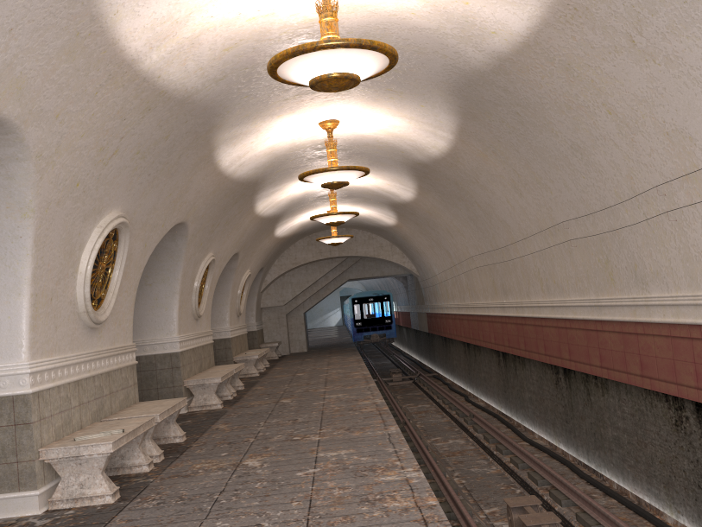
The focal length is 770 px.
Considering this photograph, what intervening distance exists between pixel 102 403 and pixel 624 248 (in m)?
5.65

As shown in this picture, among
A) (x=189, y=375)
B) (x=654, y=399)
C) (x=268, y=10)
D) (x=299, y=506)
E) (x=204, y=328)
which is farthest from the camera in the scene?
(x=204, y=328)

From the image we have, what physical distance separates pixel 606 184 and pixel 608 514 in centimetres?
318

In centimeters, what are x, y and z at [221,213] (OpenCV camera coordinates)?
(-217, -83, 1287)

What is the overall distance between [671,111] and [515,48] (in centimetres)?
159

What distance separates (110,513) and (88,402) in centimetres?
194

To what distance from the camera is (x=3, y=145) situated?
5440 mm

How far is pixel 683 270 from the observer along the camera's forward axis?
6563 mm

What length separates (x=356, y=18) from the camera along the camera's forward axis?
6922 millimetres

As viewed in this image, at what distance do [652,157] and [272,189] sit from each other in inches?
352

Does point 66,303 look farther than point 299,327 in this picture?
No

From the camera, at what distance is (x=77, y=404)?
24.2 feet

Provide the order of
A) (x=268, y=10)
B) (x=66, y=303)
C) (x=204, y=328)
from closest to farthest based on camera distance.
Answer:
1. (x=268, y=10)
2. (x=66, y=303)
3. (x=204, y=328)

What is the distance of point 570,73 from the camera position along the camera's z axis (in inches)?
257

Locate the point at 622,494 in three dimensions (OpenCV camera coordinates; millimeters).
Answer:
(3102, 2633, 8732)

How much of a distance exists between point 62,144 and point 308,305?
21520mm

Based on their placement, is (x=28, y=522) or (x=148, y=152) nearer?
(x=28, y=522)

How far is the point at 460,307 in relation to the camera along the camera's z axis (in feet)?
60.9

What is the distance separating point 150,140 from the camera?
25.0 feet

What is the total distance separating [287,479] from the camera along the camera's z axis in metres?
6.59

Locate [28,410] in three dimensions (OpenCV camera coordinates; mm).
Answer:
(-2634, 1201, 6287)

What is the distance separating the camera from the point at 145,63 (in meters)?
6.18

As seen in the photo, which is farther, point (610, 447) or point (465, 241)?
point (465, 241)
